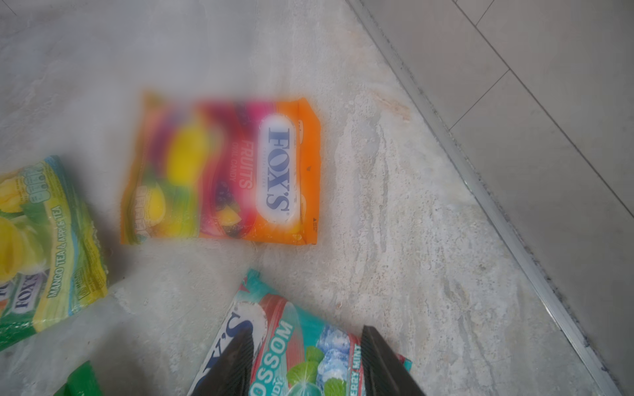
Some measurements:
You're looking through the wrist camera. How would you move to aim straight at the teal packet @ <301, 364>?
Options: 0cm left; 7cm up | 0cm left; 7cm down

0cm left; 7cm down

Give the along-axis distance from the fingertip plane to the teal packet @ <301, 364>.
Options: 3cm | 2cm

3cm

